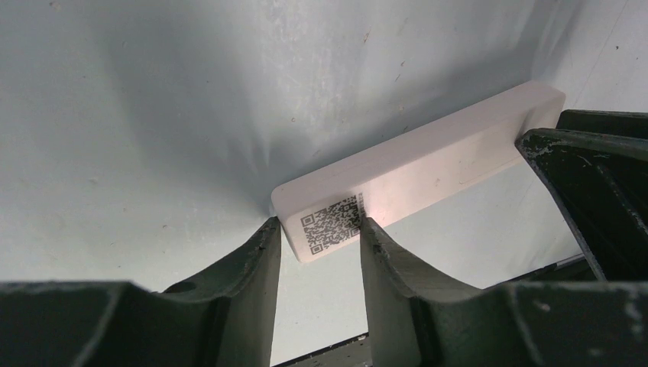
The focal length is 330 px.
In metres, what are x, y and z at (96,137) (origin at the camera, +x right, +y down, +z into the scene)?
(-0.074, -0.015, 0.104)

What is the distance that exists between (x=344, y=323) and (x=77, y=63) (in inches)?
8.44

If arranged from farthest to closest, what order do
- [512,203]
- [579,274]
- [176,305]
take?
[579,274]
[512,203]
[176,305]

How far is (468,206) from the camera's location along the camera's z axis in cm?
21.5

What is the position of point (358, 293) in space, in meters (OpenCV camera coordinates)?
(0.022, 0.074, 0.222)

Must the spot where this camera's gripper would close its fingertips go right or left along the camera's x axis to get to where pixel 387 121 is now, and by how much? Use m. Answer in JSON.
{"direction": "right", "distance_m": 0.029}

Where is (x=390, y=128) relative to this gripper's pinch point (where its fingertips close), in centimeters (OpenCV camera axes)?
(3.1, -4.4, 0.2)

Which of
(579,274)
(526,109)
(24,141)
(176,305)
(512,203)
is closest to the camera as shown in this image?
(176,305)

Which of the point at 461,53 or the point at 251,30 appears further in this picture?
the point at 461,53

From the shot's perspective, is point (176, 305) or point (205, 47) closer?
point (176, 305)

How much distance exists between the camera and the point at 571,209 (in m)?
0.147

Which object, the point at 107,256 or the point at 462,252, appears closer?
the point at 107,256

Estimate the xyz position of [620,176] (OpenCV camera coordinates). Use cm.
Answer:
(11.6, -0.3, 12.8)

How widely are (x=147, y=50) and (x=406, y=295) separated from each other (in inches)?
3.84

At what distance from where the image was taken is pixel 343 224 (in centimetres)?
14.7

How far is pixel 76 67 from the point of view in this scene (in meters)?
0.092

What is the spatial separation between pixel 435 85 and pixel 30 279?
0.181 metres

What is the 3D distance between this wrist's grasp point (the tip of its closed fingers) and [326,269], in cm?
5.3

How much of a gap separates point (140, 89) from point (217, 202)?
0.172 feet

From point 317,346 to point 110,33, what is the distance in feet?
0.745

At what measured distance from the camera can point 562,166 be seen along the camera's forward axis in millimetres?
146

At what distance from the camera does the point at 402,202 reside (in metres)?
0.153

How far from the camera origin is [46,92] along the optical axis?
9.3 cm

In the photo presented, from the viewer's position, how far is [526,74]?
0.547 feet

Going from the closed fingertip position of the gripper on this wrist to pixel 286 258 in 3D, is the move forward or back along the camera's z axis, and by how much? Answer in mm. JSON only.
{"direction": "forward", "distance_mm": 24}

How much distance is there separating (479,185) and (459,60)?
92 millimetres

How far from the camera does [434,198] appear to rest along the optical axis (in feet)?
0.527
